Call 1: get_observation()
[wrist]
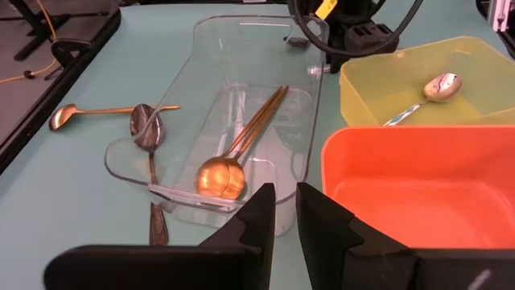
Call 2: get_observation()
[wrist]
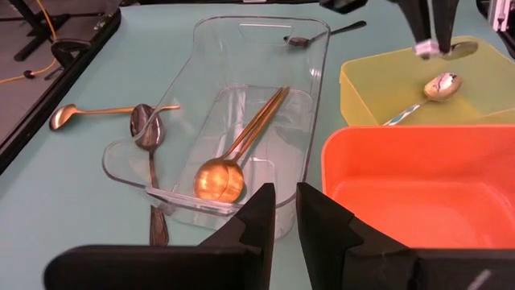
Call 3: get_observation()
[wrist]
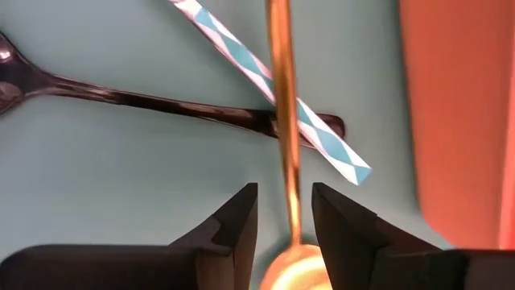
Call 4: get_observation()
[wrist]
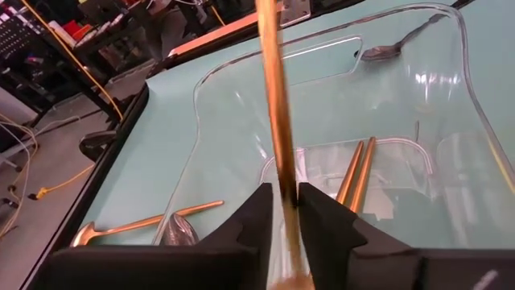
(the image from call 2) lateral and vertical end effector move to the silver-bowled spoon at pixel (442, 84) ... right: 9.0 in and up: 0.7 in
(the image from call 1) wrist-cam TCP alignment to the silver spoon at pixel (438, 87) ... right: 8.9 in and up: 0.5 in
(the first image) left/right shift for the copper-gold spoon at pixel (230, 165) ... left: 1.7 in
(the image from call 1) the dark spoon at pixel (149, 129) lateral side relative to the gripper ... left
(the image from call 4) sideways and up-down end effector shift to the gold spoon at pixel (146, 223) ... left: 5.2 in and down: 4.6 in
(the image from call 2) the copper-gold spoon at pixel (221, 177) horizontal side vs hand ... left
